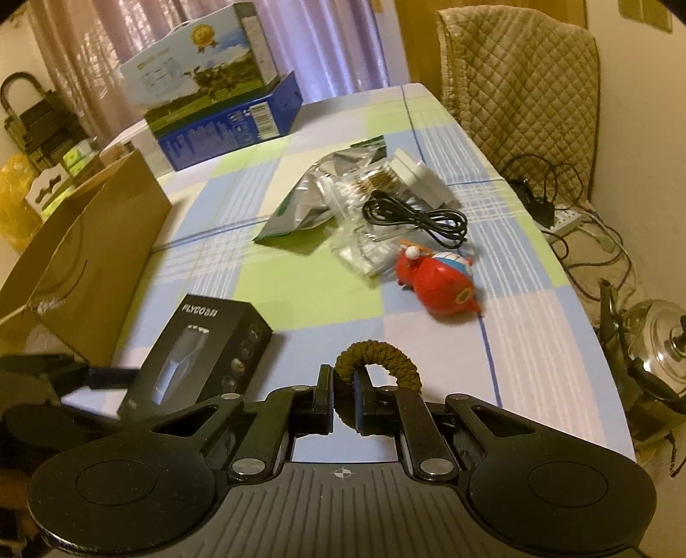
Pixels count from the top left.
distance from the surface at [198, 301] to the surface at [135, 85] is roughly 55.5 centimetres
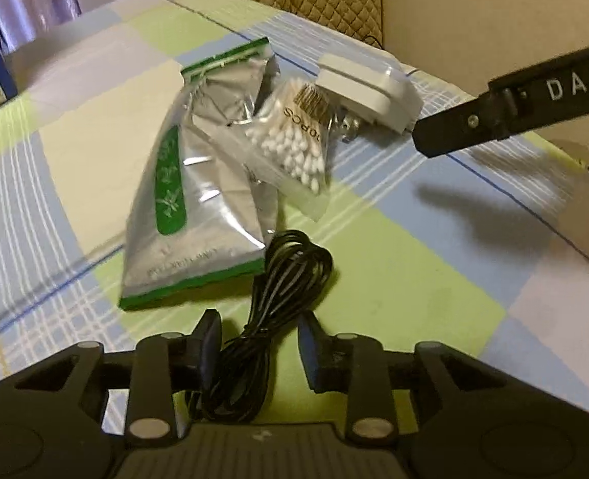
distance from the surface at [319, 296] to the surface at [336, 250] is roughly 2.9 centimetres
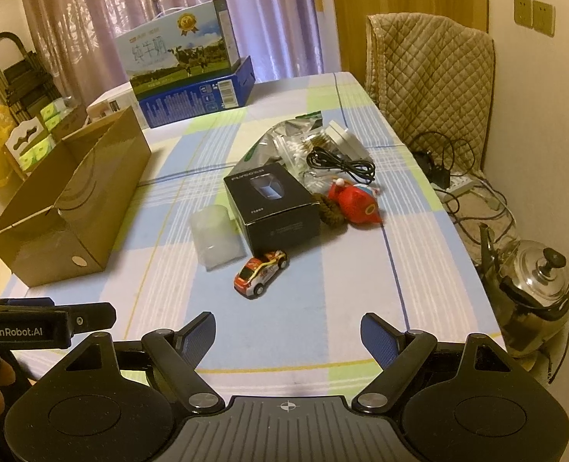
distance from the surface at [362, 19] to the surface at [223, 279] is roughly 79.3 centimetres
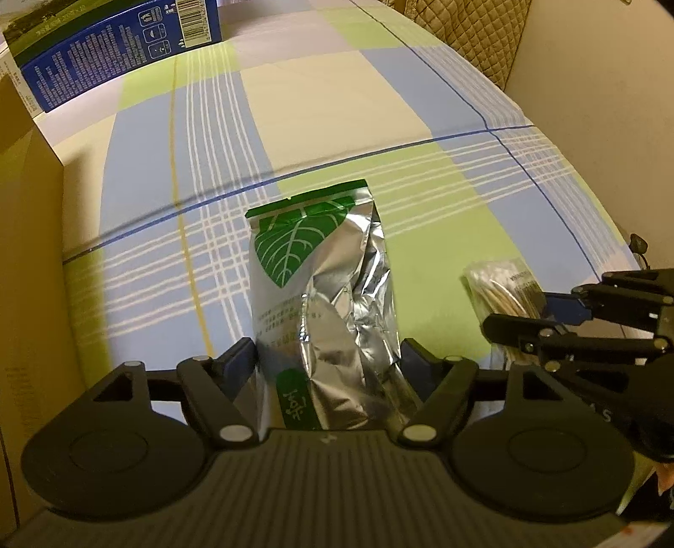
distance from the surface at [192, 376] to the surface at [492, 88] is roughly 42.1 centimetres
